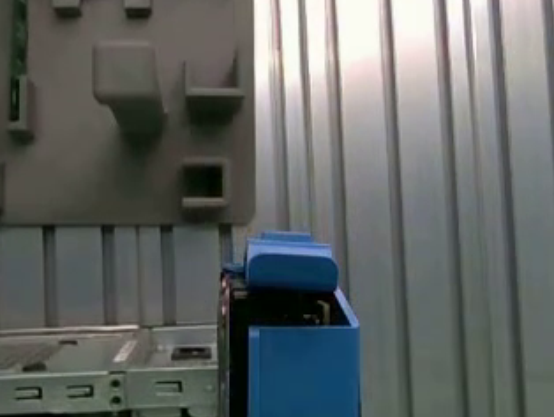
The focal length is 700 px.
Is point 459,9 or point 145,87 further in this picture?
point 459,9

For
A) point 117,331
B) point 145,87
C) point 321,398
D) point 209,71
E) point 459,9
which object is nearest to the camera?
point 321,398

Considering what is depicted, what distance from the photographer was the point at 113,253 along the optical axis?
0.46 meters

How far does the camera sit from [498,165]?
1.629 feet

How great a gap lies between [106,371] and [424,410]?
261 millimetres

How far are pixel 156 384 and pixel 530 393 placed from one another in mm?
301

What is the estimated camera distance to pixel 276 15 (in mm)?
487

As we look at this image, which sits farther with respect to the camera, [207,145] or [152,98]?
[207,145]

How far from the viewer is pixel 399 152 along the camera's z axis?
48.9 centimetres

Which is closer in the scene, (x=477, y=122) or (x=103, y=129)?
(x=103, y=129)

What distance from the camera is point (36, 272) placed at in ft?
1.49

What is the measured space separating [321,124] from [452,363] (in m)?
0.19

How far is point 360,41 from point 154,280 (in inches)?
8.59

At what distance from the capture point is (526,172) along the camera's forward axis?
1.635ft

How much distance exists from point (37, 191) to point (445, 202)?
0.28 metres

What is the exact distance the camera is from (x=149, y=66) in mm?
331

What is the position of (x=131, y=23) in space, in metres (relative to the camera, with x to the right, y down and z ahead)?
(-0.099, -0.125, 0.467)

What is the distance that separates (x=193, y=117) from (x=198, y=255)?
0.304ft

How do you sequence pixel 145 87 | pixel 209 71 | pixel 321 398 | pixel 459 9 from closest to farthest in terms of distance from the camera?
pixel 321 398 < pixel 145 87 < pixel 209 71 < pixel 459 9

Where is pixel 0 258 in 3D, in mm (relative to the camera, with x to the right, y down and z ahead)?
(-184, 33, 453)

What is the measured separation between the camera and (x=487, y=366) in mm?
487

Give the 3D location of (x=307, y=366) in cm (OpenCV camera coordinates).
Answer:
(0.5, 2.7, 12.2)

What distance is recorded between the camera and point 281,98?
1.585 ft
